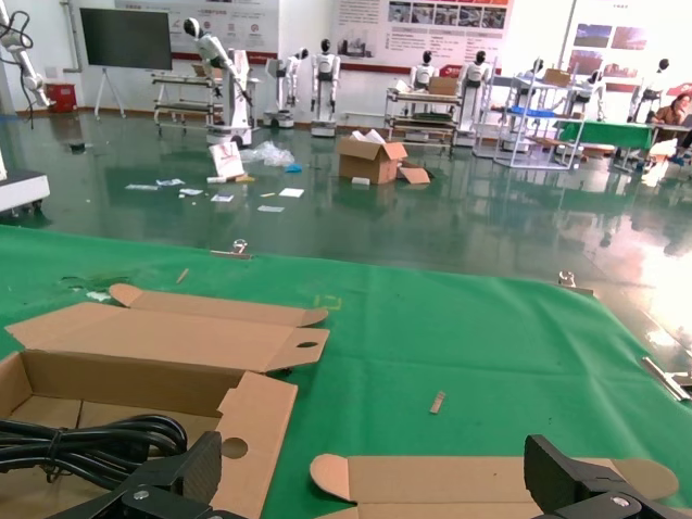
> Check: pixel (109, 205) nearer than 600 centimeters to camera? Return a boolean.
true
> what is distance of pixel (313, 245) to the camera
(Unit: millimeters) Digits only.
2789
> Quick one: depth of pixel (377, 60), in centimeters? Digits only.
568.9
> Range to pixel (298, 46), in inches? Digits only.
225.8
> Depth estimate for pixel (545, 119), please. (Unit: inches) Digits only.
199.5
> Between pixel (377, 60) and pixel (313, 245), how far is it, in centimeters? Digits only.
393.3
